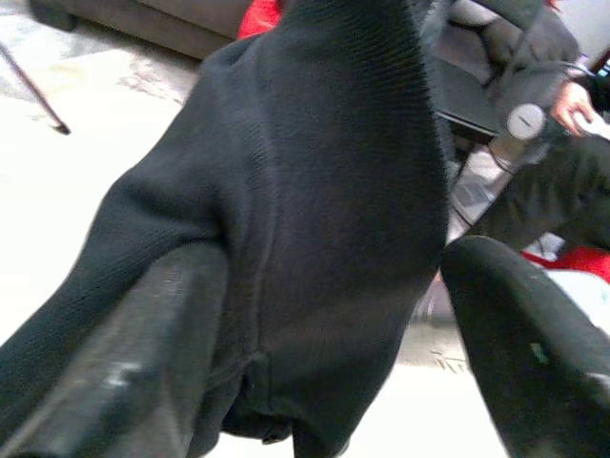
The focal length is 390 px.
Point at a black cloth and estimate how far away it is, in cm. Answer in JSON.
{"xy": [299, 161], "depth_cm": 9.5}
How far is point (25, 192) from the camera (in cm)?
89.6
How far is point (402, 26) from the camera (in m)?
0.079
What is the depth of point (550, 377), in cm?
6.2
